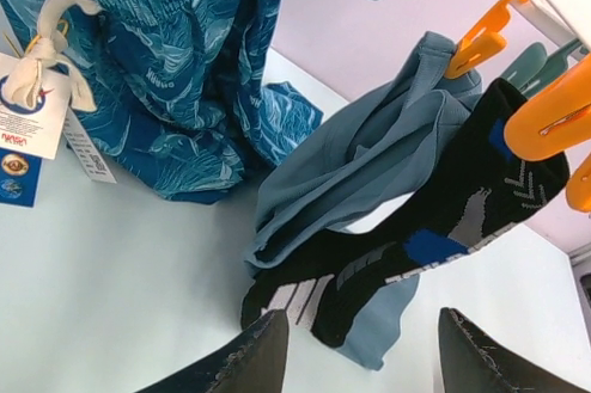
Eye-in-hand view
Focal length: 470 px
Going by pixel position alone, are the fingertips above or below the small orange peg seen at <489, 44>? The fingertips appear below the small orange peg seen at <489, 44> in the photo.
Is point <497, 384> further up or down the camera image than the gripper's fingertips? Point <497, 384> is further down in the camera image.
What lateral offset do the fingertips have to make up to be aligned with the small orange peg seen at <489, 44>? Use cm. 7.3 cm to the right, roughly.
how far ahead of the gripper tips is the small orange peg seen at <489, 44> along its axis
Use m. About 0.170 m along the axis.
